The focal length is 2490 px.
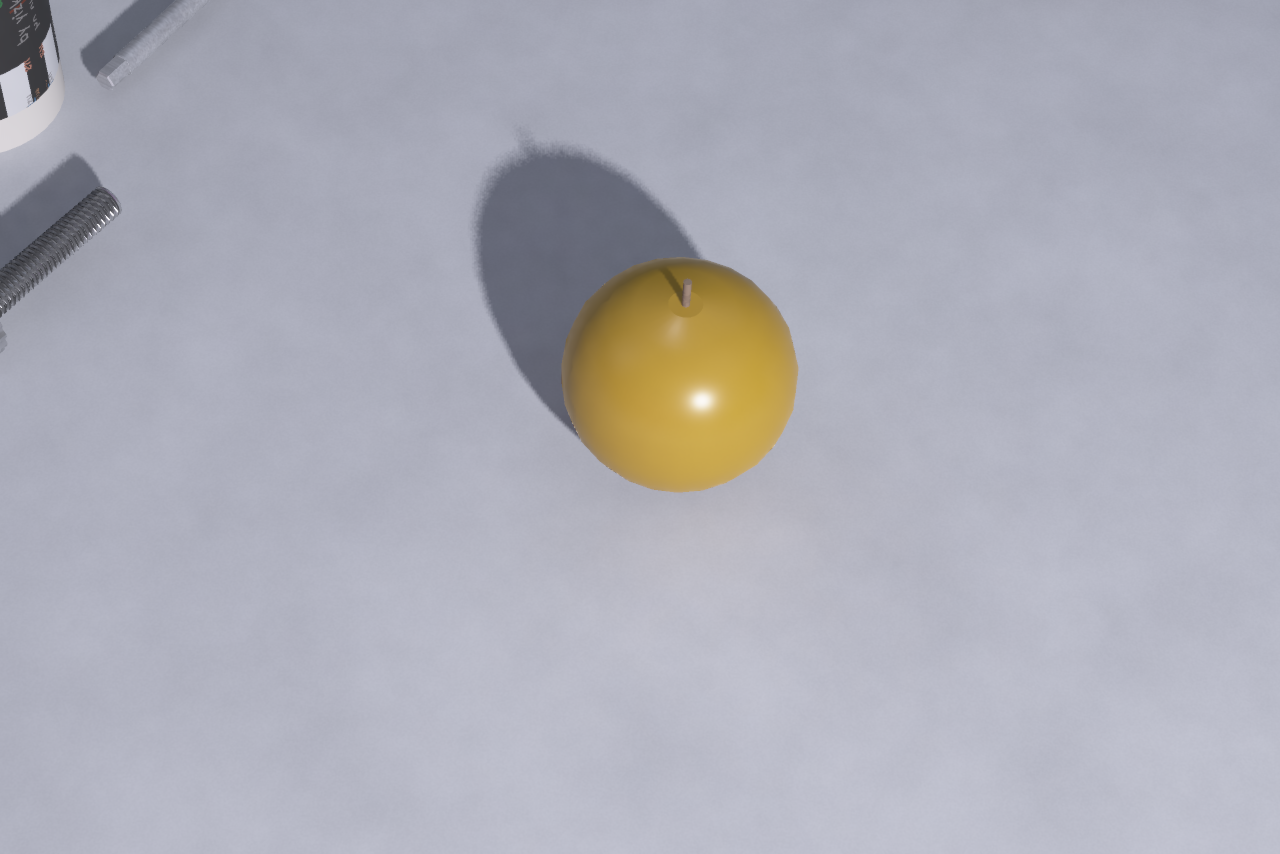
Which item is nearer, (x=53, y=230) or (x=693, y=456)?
(x=693, y=456)

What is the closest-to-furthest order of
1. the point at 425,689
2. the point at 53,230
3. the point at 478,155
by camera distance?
the point at 425,689 < the point at 53,230 < the point at 478,155

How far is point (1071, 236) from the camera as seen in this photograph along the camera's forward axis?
859 mm

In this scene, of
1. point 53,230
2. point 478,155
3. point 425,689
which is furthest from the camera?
point 478,155

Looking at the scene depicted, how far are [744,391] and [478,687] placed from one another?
0.388ft

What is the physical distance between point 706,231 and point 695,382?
12.9cm

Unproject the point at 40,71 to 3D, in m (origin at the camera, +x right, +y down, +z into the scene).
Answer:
(-0.205, -0.122, 0.851)

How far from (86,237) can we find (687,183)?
0.205 meters

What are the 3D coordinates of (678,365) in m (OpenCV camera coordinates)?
(0.011, -0.018, 0.736)

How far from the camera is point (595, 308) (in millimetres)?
755

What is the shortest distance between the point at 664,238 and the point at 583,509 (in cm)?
11.7

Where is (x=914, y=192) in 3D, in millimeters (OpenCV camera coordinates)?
(96, -82, 868)

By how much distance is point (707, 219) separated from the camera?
85.7cm

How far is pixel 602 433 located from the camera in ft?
2.461

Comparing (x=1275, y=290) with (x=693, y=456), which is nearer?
(x=693, y=456)

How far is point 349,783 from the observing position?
0.718 meters

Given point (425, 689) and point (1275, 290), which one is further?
point (1275, 290)

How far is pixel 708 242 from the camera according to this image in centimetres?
85.0

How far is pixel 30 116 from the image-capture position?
85.9 centimetres

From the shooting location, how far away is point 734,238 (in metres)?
0.852

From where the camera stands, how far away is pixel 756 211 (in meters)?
0.860

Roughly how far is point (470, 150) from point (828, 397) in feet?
0.527

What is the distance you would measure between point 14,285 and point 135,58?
11.3 cm
